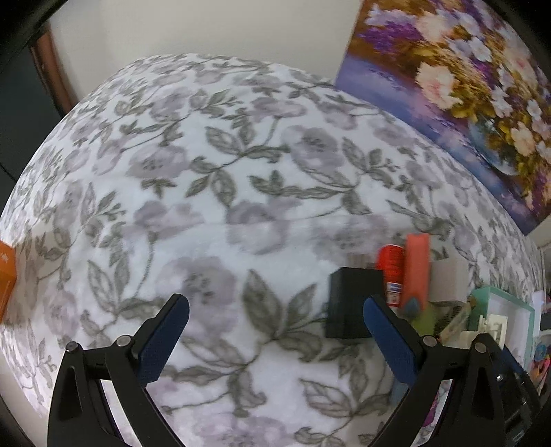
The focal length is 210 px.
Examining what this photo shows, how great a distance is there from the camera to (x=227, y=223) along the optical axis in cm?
16.8

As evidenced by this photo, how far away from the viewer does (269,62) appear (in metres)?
0.291

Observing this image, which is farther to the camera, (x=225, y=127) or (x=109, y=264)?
(x=225, y=127)

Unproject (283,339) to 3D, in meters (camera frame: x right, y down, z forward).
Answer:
(0.007, 0.077, 0.144)

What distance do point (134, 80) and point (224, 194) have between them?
1.184 feet

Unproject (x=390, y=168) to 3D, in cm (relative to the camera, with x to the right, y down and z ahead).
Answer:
(13.9, -8.1, 21.7)

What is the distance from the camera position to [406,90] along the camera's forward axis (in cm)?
22.2

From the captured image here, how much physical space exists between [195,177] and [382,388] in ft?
0.851

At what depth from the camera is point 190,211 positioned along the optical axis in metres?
0.171

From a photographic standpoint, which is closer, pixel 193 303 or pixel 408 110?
pixel 193 303

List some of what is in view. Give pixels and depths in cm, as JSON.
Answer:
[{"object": "black block", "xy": [351, 303], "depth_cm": 13.3}]

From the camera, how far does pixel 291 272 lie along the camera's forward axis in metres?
0.163

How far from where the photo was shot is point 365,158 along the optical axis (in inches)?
8.56

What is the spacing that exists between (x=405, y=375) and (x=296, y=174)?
0.183 metres

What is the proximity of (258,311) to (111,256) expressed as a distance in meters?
0.140

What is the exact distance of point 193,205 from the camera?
0.570 ft

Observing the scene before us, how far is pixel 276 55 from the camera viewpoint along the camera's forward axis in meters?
0.279

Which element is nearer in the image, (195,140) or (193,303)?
(193,303)
